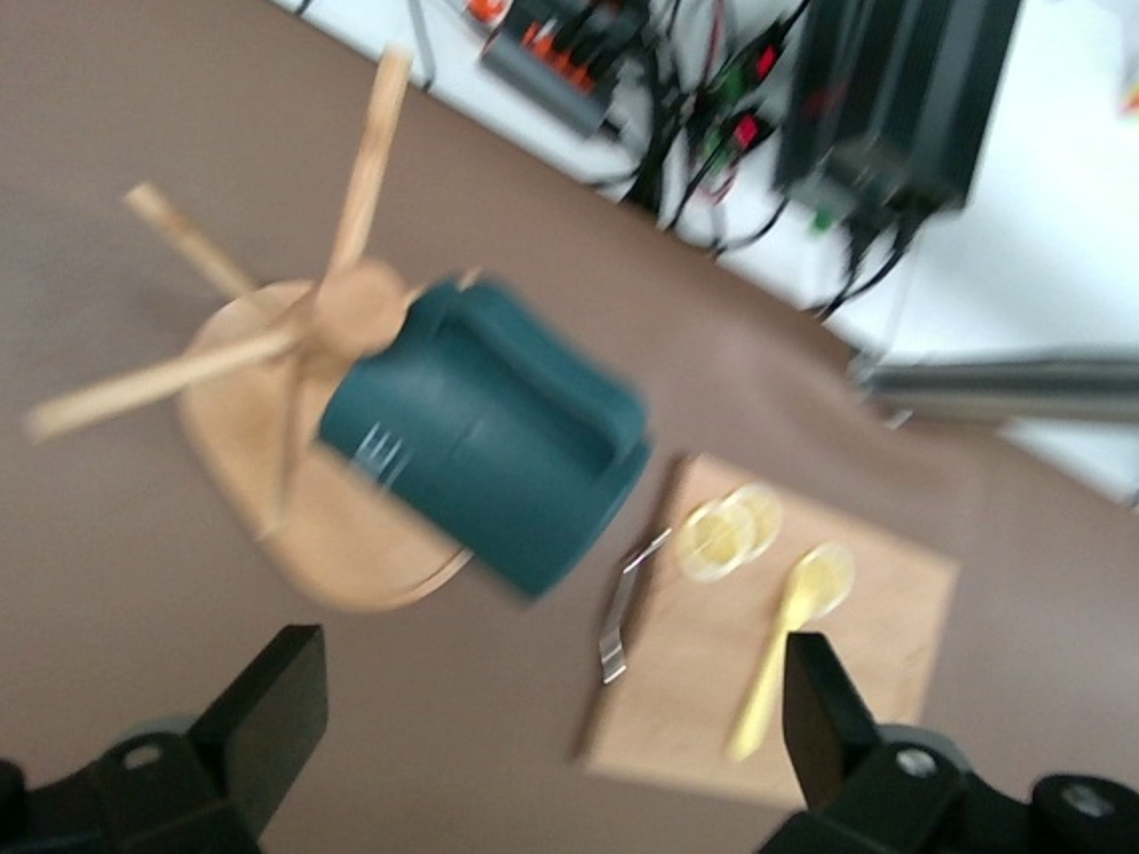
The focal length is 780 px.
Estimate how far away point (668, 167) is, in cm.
60.2
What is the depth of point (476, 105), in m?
0.537
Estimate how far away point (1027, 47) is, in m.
0.838
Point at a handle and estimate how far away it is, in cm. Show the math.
Position in the image: (752, 722)
Edge pixels: (738, 759), (785, 640)
Size in the image = √((785 − 738)² + (759 − 640)²) = 128 px
Actual size ≈ 10.0 cm
Depth = focal length × actual size / size in the image = 780 × 10.0 / 128 = 60.9 cm
